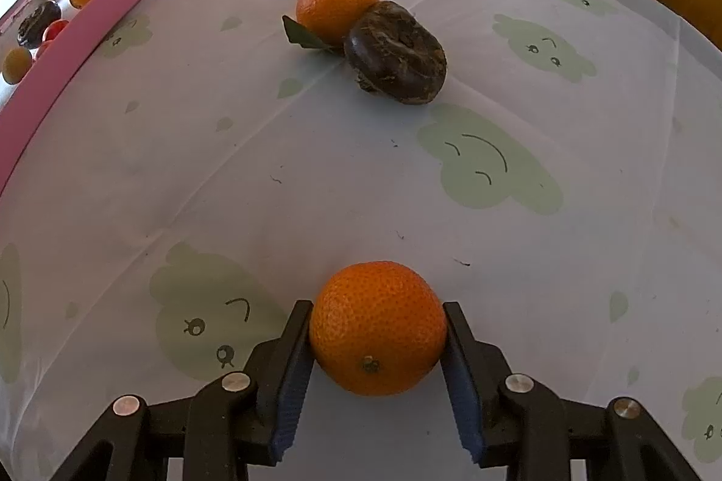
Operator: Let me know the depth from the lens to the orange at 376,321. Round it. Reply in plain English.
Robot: Around 0.09 meters.
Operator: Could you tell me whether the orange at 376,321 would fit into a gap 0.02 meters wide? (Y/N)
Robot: N
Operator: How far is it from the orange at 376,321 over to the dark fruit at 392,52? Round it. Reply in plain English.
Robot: approx 0.10 meters
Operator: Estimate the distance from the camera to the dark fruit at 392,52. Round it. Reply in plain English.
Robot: Close to 0.14 meters.
